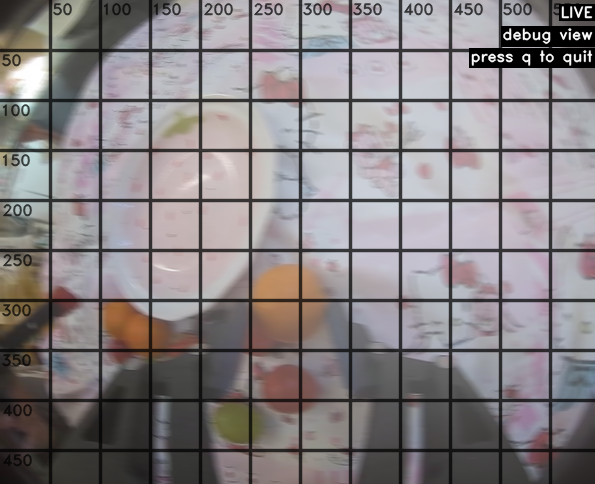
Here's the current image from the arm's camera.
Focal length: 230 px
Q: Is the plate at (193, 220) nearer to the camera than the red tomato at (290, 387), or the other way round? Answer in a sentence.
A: It looks like the red tomato is nearer.
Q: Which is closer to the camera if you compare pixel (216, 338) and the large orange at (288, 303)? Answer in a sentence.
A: Pixel (216, 338) is in front.
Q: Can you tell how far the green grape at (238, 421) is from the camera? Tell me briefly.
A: Depth: 115 millimetres.
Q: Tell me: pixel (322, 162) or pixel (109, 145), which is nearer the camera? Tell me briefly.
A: Should be pixel (322, 162).
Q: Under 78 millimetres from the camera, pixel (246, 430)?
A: No
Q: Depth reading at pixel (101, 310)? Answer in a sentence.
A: The depth is 200 millimetres.
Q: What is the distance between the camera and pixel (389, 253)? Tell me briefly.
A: Roughly 117 millimetres from the viewpoint.
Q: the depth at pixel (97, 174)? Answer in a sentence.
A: I'd say 229 millimetres.
